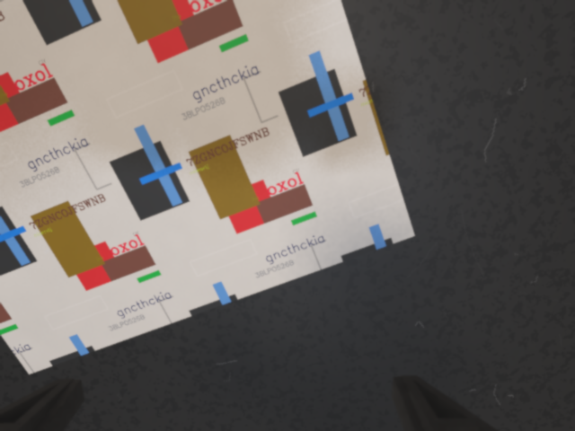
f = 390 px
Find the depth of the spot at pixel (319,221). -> Roughly 0.181 m.
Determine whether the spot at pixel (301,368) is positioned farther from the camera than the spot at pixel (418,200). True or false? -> True.
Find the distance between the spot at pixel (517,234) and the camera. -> Roughly 0.185 m.
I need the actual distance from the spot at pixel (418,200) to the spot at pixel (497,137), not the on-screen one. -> Roughly 0.043 m.
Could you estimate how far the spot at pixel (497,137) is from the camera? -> Roughly 0.171 m.
